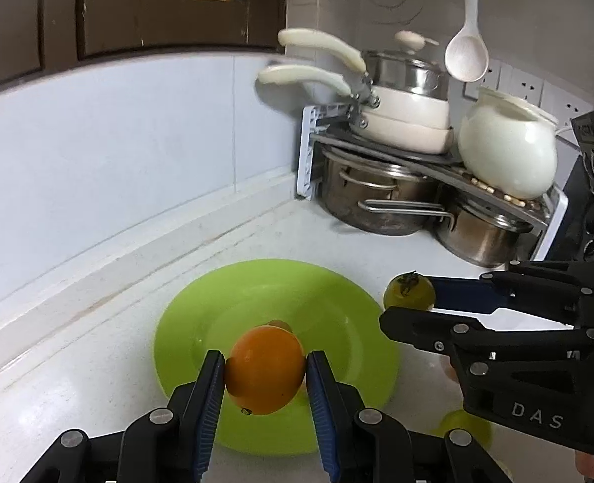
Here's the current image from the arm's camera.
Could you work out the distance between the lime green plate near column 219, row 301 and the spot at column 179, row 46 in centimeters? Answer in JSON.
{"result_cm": 33.7}
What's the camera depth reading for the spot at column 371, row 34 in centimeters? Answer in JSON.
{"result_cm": 47.3}
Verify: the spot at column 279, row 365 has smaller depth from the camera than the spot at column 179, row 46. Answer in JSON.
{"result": true}
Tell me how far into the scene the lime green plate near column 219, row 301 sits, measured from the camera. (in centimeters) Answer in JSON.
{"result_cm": 30.1}
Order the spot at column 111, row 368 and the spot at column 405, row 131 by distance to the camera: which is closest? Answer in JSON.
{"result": "spot at column 111, row 368"}
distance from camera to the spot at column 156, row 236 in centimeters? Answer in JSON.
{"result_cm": 33.6}
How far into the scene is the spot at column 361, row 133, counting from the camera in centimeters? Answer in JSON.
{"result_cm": 44.0}
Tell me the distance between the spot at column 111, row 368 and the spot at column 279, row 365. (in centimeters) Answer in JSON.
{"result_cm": 21.4}
